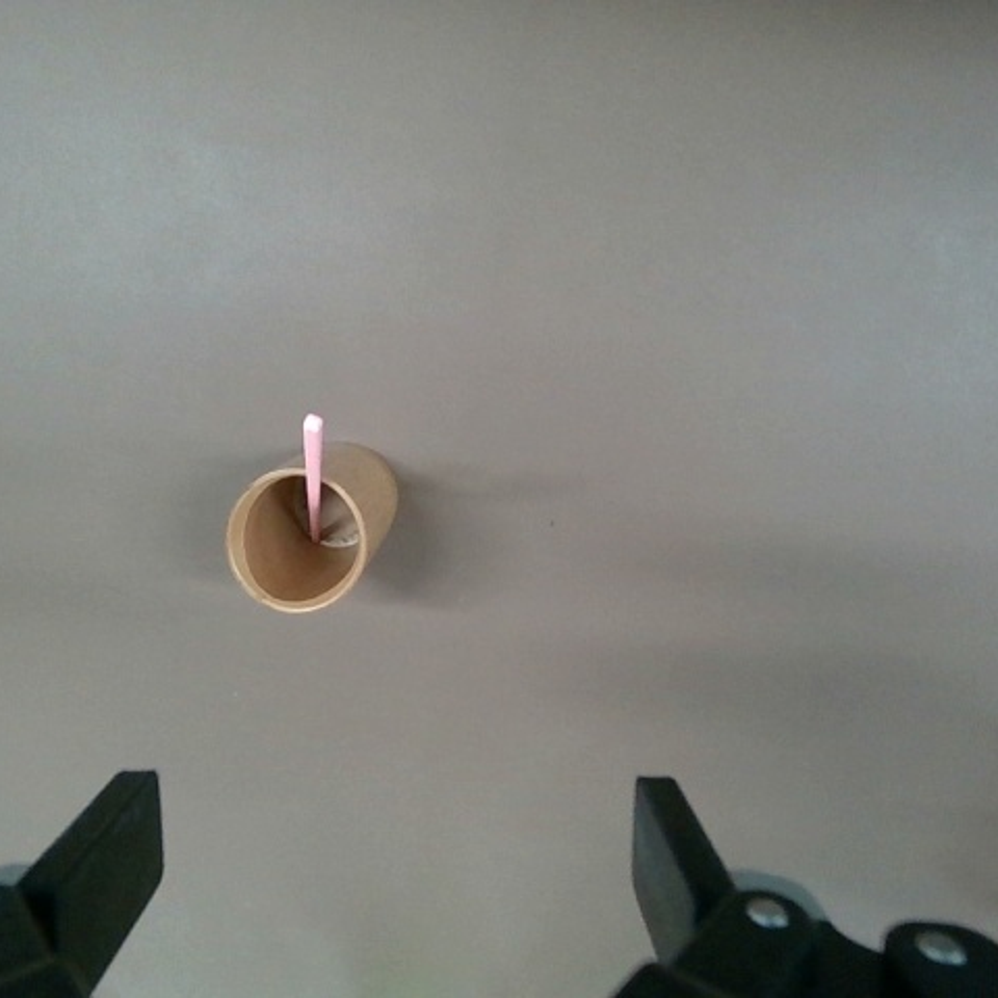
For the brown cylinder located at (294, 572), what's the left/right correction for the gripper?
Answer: Left by 88 millimetres
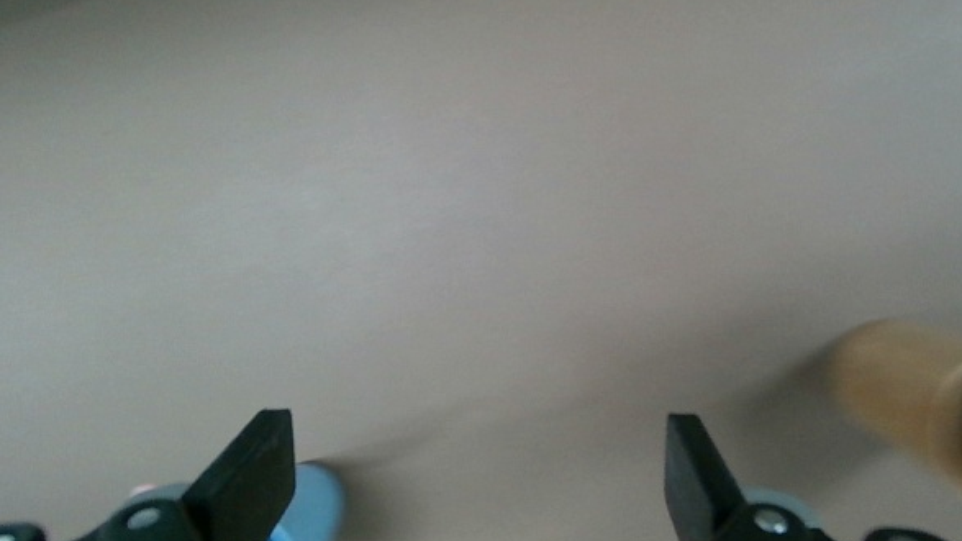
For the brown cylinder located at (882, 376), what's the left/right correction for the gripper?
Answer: Right by 222 millimetres
